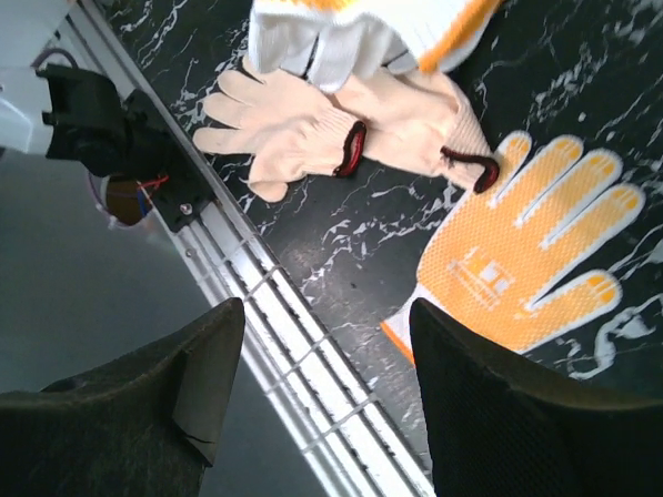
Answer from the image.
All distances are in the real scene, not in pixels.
- How far do you reckon point (601, 109) is from point (535, 107)? Tell me briefly.
- I'd say 4.9 centimeters.
- Estimate depth: the yellow-palmed glove at pixel (533, 245). Tell me briefly.
- Roughly 35.2 centimeters from the viewpoint.
